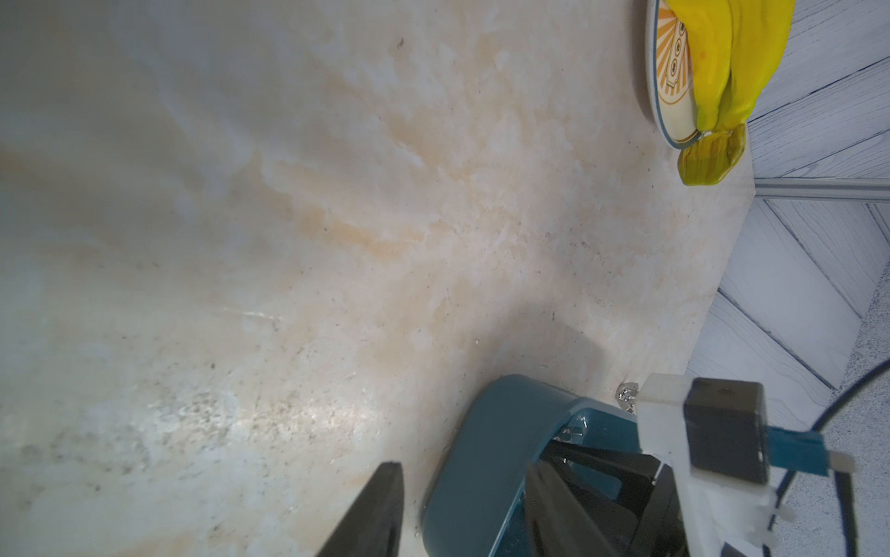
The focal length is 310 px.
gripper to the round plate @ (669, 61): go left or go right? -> right
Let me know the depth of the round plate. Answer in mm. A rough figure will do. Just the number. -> 266
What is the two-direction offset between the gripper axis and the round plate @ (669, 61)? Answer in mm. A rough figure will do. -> right by 185, up by 131
